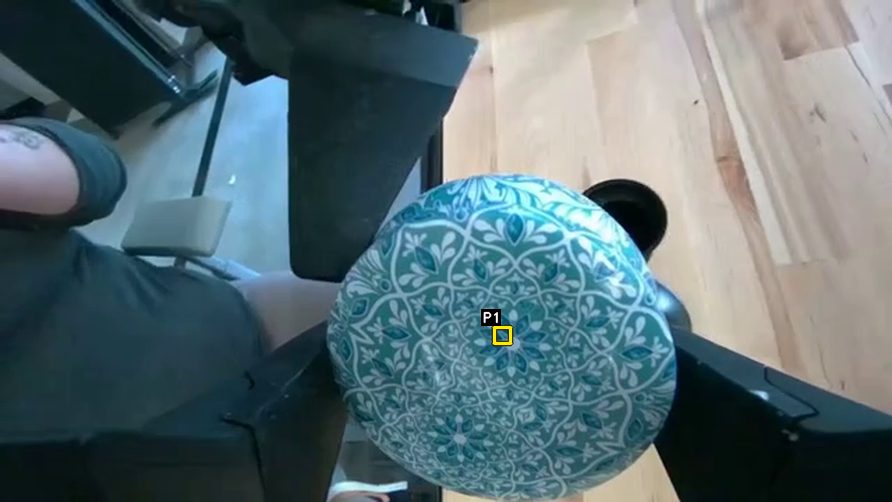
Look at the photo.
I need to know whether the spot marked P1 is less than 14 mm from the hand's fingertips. No.
